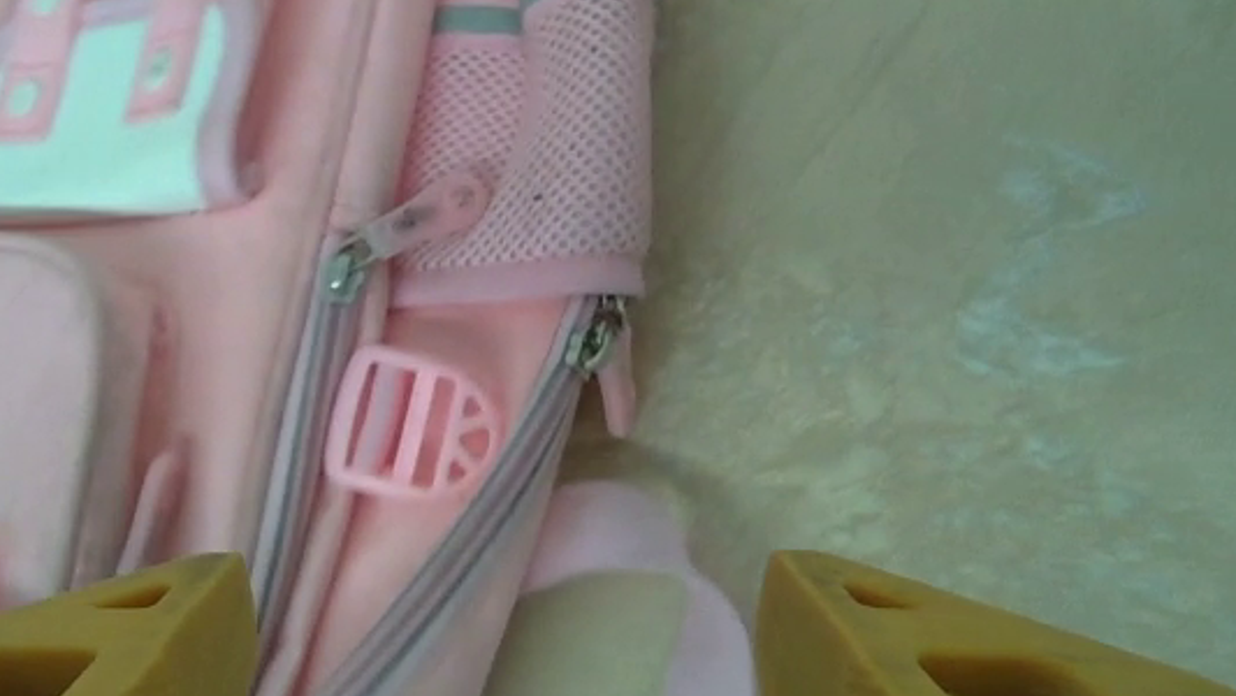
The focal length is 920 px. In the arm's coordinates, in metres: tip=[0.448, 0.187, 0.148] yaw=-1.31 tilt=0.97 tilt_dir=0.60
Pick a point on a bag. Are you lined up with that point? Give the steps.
Bag: at (209, 126)
Where the gripper would land, going straight down: (770, 640)
Gap right in the picture ≈ -0.113 m
Gap up in the picture ≈ 0.121 m
Picture right, in the arm's axes = (cos(yaw), sin(yaw)) = (cos(-1.31), sin(-1.31)) = (0.258, -0.966)
Picture up, in the arm's axes = (-sin(yaw), cos(yaw)) = (0.966, 0.258)
Move = gap right · picture right + gap up · picture up = -0.113 · (0.258, -0.966) + 0.121 · (0.966, 0.258) = (0.088, 0.140) m
New position = tip + move = (0.448, 0.187) + (0.088, 0.140) = (0.536, 0.327) m
Distance to move = √(0.088² + 0.140²) = 0.165 m
Lined up (within 0.02 m)? 0.165 ≥ 0.02, so no
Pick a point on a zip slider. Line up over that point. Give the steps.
Zip slider: at (451, 203)
Where the gripper would land, going straight down: (770, 640)
Gap right in the picture ≈ -0.056 m
Gap up in the picture ≈ 0.099 m
Picture right, in the arm's axes = (cos(yaw), sin(yaw)) = (cos(-1.31), sin(-1.31)) = (0.258, -0.966)
Picture up, in the arm's axes = (-sin(yaw), cos(yaw)) = (0.966, 0.258)
Move = gap right · picture right + gap up · picture up = -0.056 · (0.258, -0.966) + 0.099 · (0.966, 0.258) = (0.081, 0.080) m
New position = tip + move = (0.448, 0.187) + (0.081, 0.080) = (0.529, 0.267) m
Distance to move = √(0.081² + 0.080²) = 0.114 m
Lined up before moving (within 0.02 m)? 0.114 ≥ 0.02, so no
